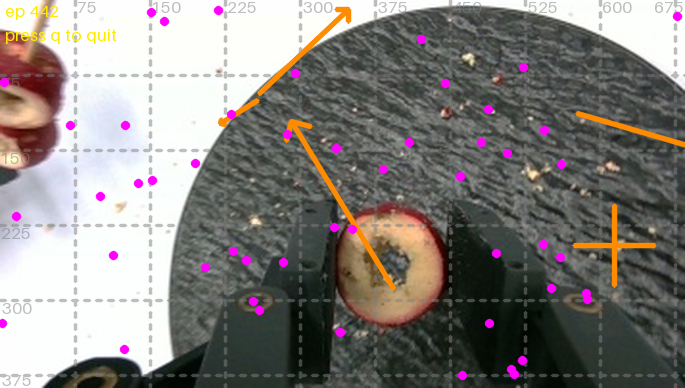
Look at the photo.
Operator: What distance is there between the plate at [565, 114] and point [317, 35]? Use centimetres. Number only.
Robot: 12.5
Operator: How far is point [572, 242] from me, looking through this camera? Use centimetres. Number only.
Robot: 14.2
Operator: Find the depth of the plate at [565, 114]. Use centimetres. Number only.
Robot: 14.9
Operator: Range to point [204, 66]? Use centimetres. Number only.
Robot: 23.4
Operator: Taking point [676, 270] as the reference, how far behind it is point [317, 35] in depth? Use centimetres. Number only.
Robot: 8.8
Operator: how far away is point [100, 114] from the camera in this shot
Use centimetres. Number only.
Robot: 25.1
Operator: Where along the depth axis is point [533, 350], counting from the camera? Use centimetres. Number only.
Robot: 6.9
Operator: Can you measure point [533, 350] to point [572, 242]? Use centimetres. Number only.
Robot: 8.8
